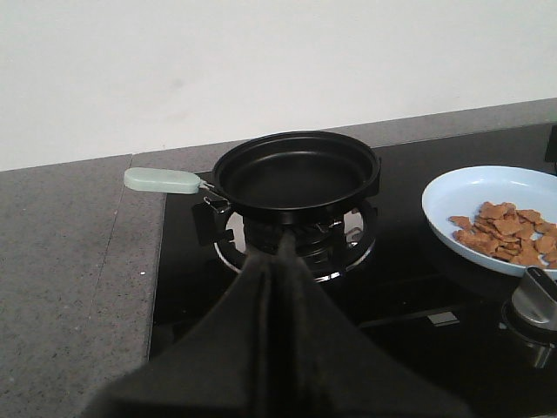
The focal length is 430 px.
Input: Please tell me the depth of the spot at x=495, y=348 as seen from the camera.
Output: about 33 centimeters
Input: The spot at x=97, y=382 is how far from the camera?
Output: about 33 centimeters
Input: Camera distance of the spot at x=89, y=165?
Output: about 66 centimeters
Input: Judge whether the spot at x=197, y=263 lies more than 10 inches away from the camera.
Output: yes
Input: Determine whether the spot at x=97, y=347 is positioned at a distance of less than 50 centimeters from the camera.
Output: yes
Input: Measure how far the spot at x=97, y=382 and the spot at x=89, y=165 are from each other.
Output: about 40 centimeters
